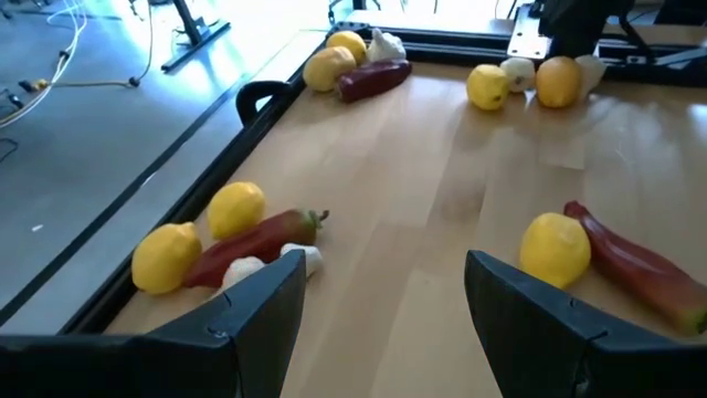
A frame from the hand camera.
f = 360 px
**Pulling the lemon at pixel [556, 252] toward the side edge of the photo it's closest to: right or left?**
right

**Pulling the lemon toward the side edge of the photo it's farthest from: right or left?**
left

